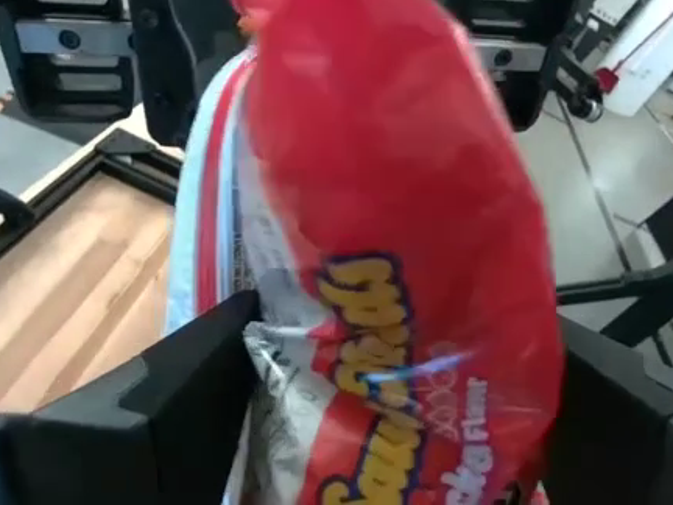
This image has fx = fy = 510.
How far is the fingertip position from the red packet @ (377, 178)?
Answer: Around 2.1 inches, I'd say.
